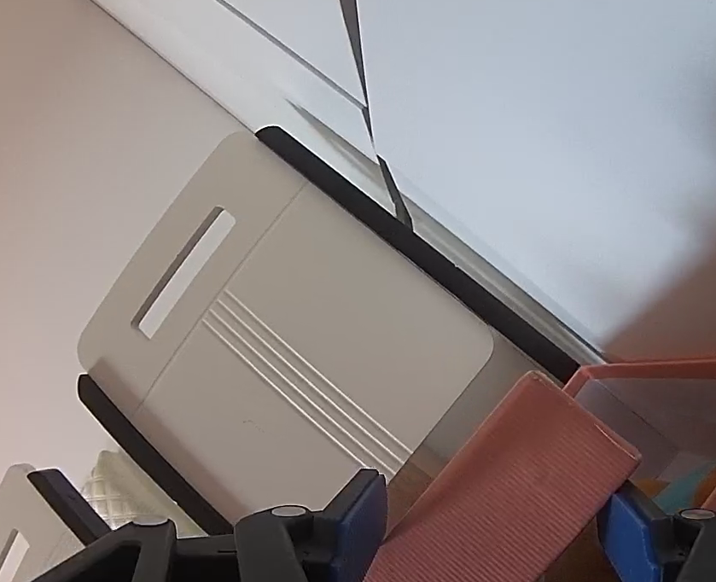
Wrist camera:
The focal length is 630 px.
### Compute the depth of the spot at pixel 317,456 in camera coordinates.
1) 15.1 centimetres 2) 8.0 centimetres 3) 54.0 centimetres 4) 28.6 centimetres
3) 54.0 centimetres

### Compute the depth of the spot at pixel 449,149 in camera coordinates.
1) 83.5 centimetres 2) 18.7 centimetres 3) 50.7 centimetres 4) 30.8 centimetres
4) 30.8 centimetres

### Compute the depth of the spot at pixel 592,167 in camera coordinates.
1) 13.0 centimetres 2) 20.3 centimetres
2) 20.3 centimetres

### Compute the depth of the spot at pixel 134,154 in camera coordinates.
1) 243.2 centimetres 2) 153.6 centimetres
2) 153.6 centimetres

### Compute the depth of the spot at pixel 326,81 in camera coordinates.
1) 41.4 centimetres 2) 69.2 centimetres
1) 41.4 centimetres

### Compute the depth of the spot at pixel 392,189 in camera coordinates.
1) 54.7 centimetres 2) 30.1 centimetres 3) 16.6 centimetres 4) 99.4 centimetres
1) 54.7 centimetres

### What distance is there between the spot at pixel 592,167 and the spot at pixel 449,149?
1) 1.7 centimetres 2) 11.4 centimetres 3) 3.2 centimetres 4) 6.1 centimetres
2) 11.4 centimetres

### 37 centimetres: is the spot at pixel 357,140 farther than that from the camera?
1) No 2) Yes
2) Yes

